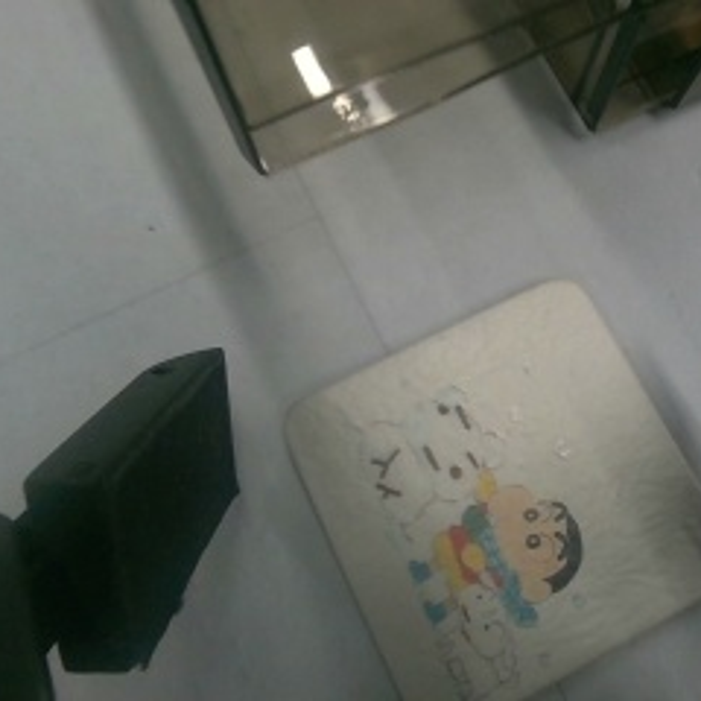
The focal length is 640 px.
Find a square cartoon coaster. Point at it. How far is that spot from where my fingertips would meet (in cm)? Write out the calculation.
Where the fingertips would meet: pixel (466, 386), depth ~ 11.2 cm
Square cartoon coaster: pixel (515, 506), depth ~ 10.6 cm
Ahead = object depth - fingertip depth = 10.6 - 11.2 = -0.6 cm
Right of the fingertips ~ 0.8 cm
Down from the fingertips ~ 2.0 cm
Distance = sqrt(ahead**2 + right**2 + down**2) = sqrt((-0.6)**2 + 0.8**2 + 2.0**2) = 2.2 cm
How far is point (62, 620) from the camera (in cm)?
6.5
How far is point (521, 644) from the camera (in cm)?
10.1
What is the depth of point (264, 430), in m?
0.114
